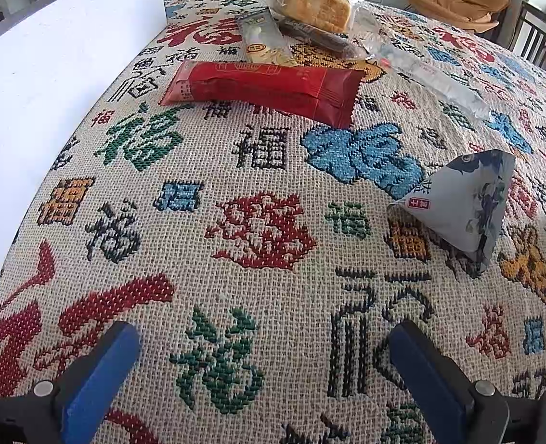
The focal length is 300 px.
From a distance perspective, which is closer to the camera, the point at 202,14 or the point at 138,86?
the point at 138,86

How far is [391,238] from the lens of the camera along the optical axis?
134 millimetres

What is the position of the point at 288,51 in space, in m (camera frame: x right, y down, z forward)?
(0.014, -0.138, 0.213)

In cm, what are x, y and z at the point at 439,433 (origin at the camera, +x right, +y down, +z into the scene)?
(4.9, 5.9, 5.9)

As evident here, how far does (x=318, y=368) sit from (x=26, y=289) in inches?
5.78

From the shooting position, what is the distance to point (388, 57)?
0.840 feet

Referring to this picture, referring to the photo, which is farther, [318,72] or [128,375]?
[318,72]

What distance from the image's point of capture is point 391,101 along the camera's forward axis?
203 mm

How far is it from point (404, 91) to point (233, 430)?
0.847 feet

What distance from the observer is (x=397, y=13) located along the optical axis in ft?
1.298

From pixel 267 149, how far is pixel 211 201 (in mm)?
47

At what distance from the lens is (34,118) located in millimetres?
133

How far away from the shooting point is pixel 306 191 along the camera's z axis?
0.148 m

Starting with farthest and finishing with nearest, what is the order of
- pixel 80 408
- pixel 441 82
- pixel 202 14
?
pixel 202 14, pixel 441 82, pixel 80 408

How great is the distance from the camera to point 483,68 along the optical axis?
0.960 ft

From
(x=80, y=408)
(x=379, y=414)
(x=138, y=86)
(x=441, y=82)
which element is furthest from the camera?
(x=441, y=82)

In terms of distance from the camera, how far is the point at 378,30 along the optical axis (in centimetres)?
30.9

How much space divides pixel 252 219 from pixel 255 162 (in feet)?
0.121

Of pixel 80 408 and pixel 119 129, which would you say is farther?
pixel 119 129

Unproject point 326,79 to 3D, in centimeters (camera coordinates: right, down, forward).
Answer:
(3.1, -8.3, 15.7)

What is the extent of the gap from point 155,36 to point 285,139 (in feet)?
0.812

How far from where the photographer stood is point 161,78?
0.716 ft

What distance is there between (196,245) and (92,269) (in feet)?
0.173
